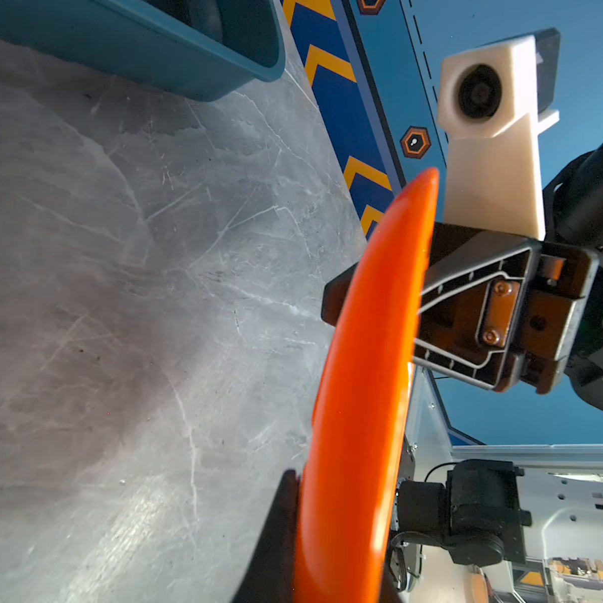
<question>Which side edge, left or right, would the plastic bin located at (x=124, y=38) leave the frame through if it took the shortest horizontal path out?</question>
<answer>Left</answer>
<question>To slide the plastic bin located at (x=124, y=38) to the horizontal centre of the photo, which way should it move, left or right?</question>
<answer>Right</answer>
